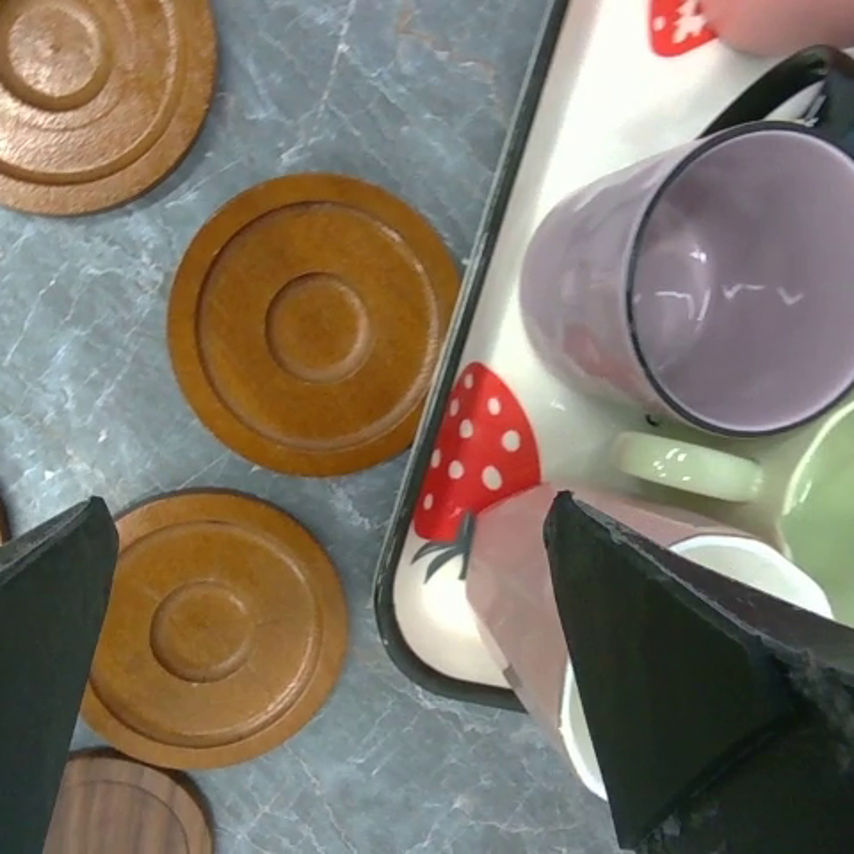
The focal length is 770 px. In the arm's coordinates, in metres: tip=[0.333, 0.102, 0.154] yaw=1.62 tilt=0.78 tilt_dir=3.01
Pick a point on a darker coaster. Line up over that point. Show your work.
Darker coaster: pixel (45, 89)
Spot straight below the gripper: (265, 429)
Gap right in the picture: about -0.073 m
Gap up in the picture: about 0.117 m
Picture right, in the arm's axes = (cos(yaw), sin(yaw)) = (cos(1.62), sin(1.62)) = (-0.049, 0.999)
Picture up, in the arm's axes = (-sin(yaw), cos(yaw)) = (-0.999, -0.049)
Move = gap right * picture right + gap up * picture up = -0.073 * (-0.049, 0.999) + 0.117 * (-0.999, -0.049) = (-0.113, -0.079) m
New position = tip + move = (0.333, 0.102) + (-0.113, -0.079) = (0.220, 0.023) m
Length of the move = sqrt((-0.113)^2 + (-0.079)^2) = 0.138 m
Already lined up (within 0.02 m)? 0.138 >= 0.02, so no
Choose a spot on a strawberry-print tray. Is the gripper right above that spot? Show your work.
Strawberry-print tray: pixel (632, 80)
Spot straight below the gripper: (265, 429)
Gap right in the picture: about 0.140 m
Gap up in the picture: about 0.132 m
Picture right, in the arm's axes = (cos(yaw), sin(yaw)) = (cos(1.62), sin(1.62)) = (-0.049, 0.999)
Picture up, in the arm's axes = (-sin(yaw), cos(yaw)) = (-0.999, -0.049)
Move = gap right * picture right + gap up * picture up = 0.140 * (-0.049, 0.999) + 0.132 * (-0.999, -0.049) = (-0.139, 0.133) m
New position = tip + move = (0.333, 0.102) + (-0.139, 0.133) = (0.194, 0.235) m
Length of the move = sqrt((-0.139)^2 + 0.133^2) = 0.192 m
Lined up (within 0.02 m)? 0.192 >= 0.02, so no
